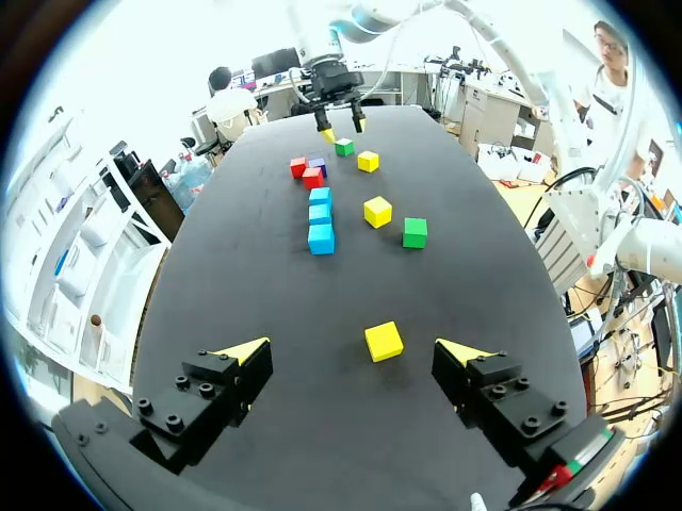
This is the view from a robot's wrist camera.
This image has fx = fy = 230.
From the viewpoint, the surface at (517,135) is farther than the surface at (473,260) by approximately 123.9 cm.
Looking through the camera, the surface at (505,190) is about 153.5 cm away.
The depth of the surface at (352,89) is 39.5 cm.
